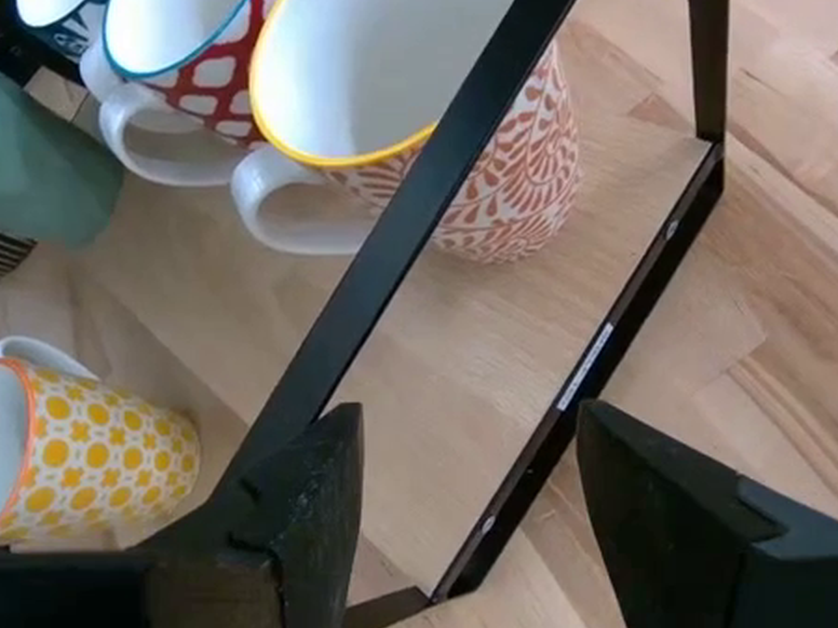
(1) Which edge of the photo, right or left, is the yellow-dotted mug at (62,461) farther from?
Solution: Right.
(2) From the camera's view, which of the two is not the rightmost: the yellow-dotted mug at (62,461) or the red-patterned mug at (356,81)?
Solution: The yellow-dotted mug.
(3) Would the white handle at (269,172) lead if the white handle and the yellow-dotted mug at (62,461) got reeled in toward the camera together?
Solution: Yes.
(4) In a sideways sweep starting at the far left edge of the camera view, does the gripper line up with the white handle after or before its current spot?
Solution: Before.
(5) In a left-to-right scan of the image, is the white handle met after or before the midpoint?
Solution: Before.
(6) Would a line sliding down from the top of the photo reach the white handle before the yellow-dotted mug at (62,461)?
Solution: Yes.
